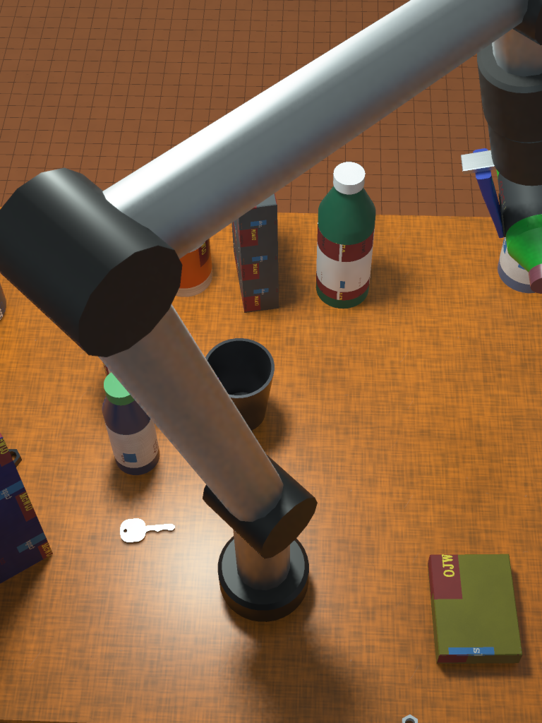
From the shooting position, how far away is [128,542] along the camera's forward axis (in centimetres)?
103.7

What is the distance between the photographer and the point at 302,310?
3.898 feet

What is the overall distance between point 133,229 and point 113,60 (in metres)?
1.92

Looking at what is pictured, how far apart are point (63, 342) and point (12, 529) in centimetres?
26.7

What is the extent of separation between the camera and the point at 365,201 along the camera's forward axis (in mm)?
1079

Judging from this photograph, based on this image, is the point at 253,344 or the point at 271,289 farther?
the point at 271,289

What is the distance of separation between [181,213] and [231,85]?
180.5cm

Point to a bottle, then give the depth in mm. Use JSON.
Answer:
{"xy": [129, 430], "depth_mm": 1009}

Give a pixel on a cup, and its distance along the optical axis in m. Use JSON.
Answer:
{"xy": [244, 375], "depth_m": 1.107}

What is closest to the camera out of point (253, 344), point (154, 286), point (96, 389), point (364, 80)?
point (154, 286)

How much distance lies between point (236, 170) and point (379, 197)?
1.57 meters

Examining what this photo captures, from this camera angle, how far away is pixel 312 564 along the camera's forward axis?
1.02m

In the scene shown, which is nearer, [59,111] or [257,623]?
[257,623]

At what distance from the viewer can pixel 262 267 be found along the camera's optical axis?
3.699ft

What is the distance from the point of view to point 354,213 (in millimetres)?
1076

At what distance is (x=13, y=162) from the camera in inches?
84.80

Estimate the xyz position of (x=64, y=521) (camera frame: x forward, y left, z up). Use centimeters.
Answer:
(105.3, 19.6, -15.2)

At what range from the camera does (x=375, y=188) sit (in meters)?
2.10

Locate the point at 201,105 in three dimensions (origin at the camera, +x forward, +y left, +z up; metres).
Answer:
(2.233, 0.140, 0.515)
